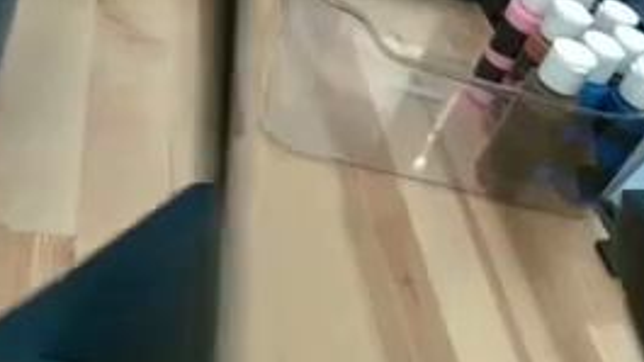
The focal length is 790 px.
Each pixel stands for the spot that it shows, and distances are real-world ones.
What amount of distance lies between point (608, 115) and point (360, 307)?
0.589ft

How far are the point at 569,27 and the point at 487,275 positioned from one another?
160 mm

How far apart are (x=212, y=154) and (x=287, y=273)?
0.084 metres

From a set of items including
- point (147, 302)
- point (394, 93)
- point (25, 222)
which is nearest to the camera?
point (147, 302)

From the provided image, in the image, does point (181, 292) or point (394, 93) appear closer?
point (181, 292)

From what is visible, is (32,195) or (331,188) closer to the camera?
(32,195)

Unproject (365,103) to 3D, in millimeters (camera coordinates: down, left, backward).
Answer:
(-43, -24, -426)

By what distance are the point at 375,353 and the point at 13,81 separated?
0.234 metres

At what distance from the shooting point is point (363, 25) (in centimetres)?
38.9

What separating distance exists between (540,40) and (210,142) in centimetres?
21.3

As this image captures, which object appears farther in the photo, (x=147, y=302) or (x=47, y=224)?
(x=47, y=224)

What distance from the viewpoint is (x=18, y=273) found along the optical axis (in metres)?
0.344

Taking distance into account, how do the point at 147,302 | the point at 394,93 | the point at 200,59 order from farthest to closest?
the point at 200,59 → the point at 394,93 → the point at 147,302

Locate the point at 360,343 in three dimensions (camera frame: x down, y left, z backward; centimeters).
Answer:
(7.4, -1.9, -37.5)

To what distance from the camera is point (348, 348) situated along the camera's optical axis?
37.0 centimetres

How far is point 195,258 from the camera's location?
84mm

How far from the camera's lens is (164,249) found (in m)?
0.085

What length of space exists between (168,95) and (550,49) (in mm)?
219

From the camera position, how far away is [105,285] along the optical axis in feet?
0.252

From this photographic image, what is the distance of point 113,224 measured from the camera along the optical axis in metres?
0.378

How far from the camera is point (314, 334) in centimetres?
37.0

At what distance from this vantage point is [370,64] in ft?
1.333

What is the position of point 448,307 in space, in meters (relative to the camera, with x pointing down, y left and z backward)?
(0.064, -0.065, -0.409)
